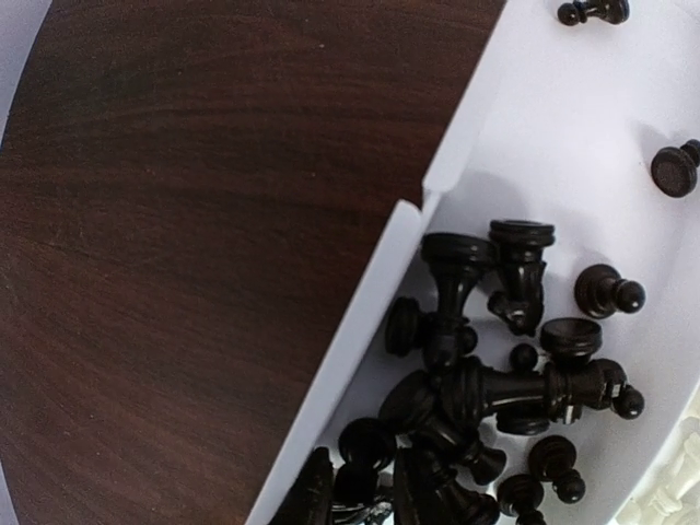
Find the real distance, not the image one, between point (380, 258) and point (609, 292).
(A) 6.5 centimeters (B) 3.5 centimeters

A

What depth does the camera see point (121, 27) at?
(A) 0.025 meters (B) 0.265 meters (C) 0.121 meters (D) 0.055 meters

C

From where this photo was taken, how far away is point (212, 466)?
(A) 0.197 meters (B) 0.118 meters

B

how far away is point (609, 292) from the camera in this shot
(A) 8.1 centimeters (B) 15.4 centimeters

A

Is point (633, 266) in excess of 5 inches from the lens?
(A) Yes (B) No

B

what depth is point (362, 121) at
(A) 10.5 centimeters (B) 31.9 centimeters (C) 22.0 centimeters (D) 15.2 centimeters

A

